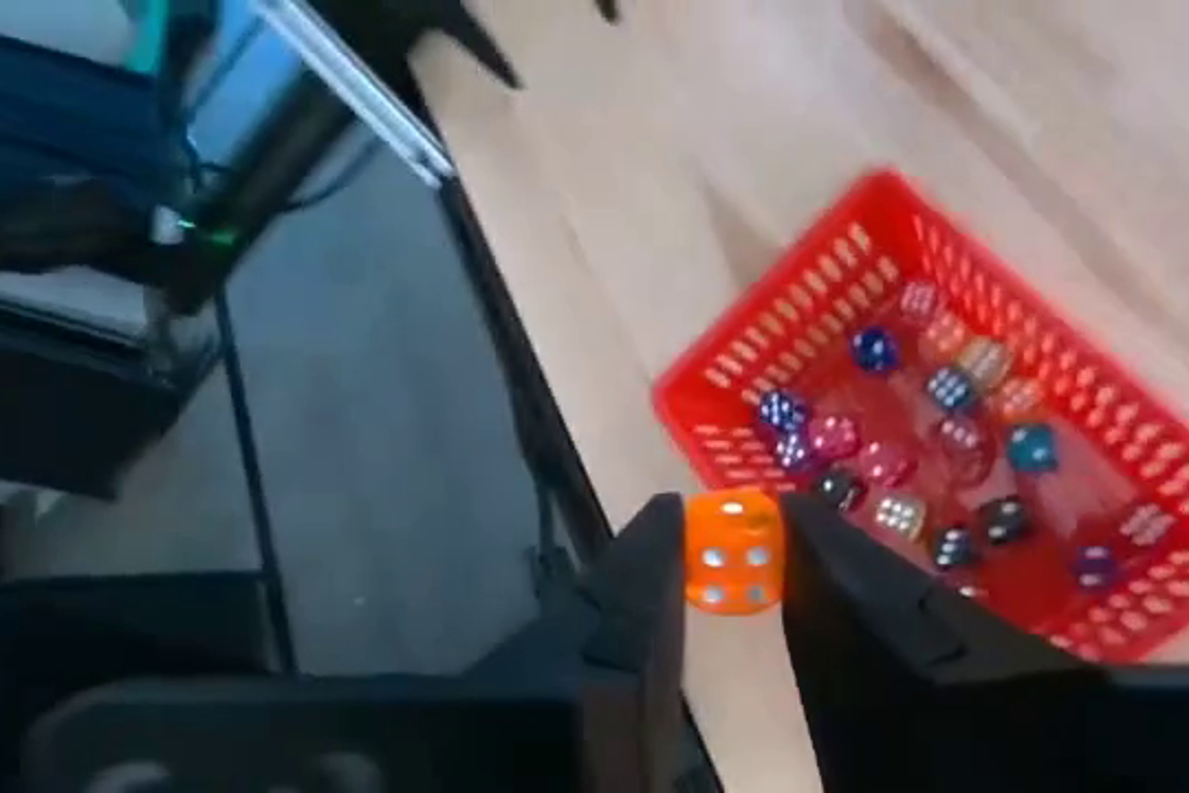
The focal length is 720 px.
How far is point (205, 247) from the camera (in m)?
0.550
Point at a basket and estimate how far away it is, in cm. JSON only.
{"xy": [985, 441], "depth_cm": 24.3}
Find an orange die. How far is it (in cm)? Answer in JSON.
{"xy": [734, 549], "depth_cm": 9.7}
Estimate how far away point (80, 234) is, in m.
0.486
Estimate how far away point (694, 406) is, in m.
0.269
